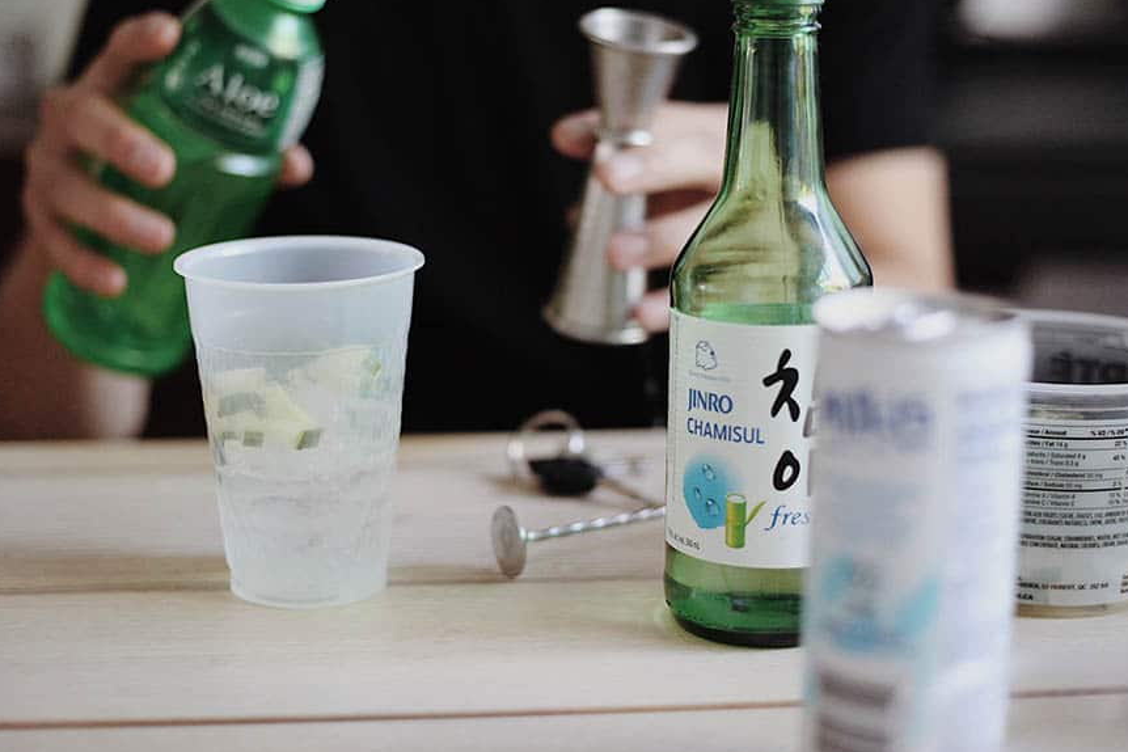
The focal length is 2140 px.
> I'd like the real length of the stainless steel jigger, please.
About 0.132 m
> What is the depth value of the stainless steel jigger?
About 0.868 m
